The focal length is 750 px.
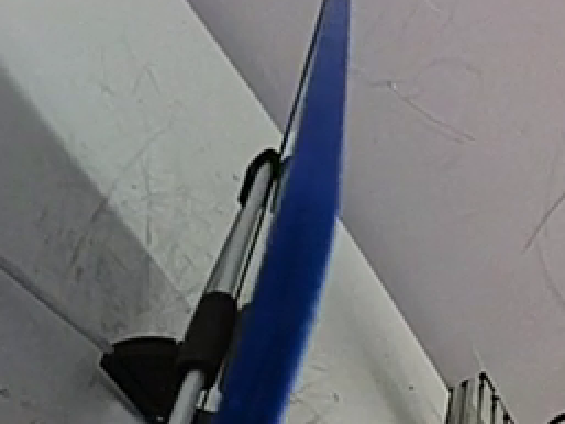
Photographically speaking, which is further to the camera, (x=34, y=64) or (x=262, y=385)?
(x=34, y=64)

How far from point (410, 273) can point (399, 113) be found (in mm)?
158

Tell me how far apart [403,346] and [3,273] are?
0.45m

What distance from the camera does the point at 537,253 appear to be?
71.1 cm

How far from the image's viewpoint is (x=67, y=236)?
0.37 m

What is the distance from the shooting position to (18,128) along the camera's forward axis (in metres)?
0.38

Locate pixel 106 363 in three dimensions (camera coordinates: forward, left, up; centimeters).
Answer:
(32.2, 7.8, -6.8)

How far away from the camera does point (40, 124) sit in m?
0.40

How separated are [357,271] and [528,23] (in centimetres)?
28.3

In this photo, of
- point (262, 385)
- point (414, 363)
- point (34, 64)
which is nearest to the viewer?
point (262, 385)

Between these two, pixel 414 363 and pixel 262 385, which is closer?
pixel 262 385

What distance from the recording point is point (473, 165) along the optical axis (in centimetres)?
70.6

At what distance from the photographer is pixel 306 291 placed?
0.07 metres

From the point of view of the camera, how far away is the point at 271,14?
28.37 inches

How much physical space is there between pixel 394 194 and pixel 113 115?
1.105 feet

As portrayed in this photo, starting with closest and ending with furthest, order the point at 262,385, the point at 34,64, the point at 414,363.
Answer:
1. the point at 262,385
2. the point at 34,64
3. the point at 414,363

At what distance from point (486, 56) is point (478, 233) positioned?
0.17m

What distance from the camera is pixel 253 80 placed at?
28.73 inches

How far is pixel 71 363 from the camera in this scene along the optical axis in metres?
0.32

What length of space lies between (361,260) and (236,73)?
214 mm

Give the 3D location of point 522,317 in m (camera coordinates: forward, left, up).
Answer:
(0.728, -0.243, -0.103)

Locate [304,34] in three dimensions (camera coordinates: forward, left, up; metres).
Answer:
(0.718, -0.024, 0.173)
